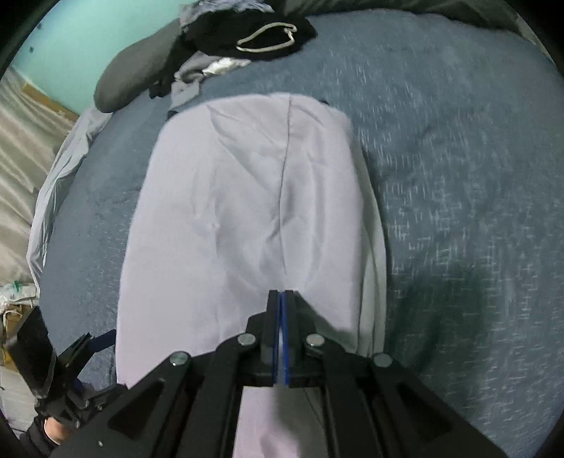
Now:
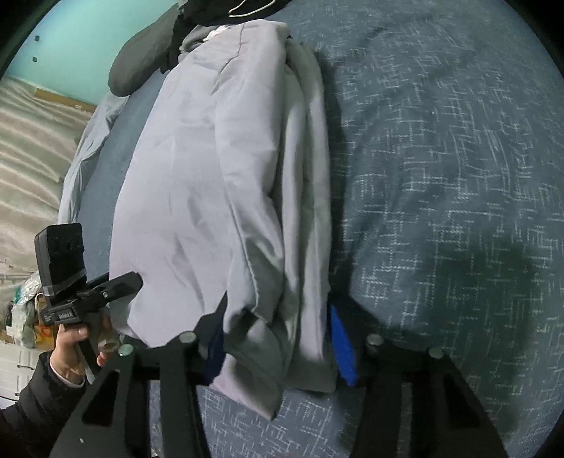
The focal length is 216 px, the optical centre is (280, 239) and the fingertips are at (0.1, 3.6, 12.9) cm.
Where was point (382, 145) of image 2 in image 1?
[426, 303]
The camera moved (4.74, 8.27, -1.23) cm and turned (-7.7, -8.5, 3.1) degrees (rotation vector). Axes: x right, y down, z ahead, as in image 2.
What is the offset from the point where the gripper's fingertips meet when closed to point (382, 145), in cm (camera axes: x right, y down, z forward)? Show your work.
Same point in image 1: (426, 303)
Lens distortion: too large to triangulate
Estimated depth ≈ 11.5 cm
Right of the camera ≈ 6.4 cm
Down from the camera ≈ -5.9 cm
From the fingertips = (right, down, depth) - fingertips = (6.4, -5.9, 11.5) - (0.1, 3.6, 12.9) = (6.3, -9.5, -1.4) cm
Between the fingers? no
